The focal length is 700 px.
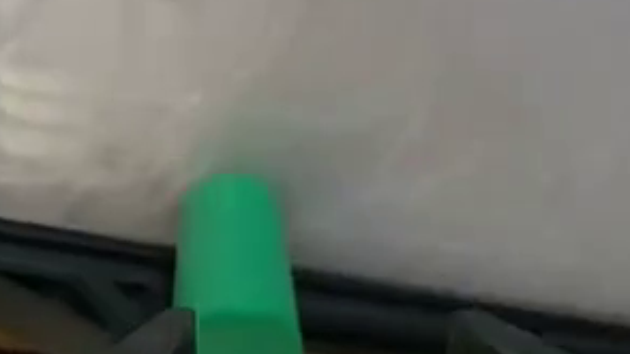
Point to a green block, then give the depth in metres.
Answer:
(234,286), 0.156 metres

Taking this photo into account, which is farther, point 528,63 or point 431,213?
point 431,213

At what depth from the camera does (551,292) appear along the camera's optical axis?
0.246m

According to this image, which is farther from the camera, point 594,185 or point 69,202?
point 594,185

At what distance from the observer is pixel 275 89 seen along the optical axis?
194mm

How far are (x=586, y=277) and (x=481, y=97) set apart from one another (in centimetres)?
8.3

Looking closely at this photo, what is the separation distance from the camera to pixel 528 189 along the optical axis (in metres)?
0.223

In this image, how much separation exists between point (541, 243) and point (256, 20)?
0.120 m

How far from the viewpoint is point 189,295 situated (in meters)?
0.157

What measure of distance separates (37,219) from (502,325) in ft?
0.498

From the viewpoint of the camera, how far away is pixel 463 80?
201 millimetres

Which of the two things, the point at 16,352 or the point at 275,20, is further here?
the point at 16,352

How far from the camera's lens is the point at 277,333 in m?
0.153

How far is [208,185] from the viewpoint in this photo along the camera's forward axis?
7.78 inches

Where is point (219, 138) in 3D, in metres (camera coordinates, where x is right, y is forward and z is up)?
(-0.028, 0.199, 0.011)

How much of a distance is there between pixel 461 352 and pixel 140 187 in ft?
0.424

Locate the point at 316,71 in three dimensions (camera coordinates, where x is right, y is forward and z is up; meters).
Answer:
(0.000, 0.193, 0.028)

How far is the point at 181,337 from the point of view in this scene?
9.0cm
